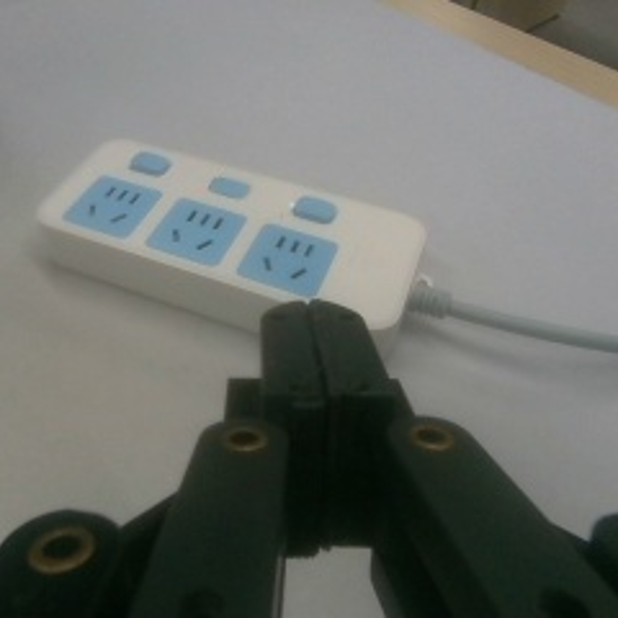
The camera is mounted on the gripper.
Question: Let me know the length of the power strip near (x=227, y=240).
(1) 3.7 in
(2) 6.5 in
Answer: 2

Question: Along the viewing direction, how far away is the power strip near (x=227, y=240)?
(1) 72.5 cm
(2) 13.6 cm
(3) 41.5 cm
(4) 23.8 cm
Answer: 4

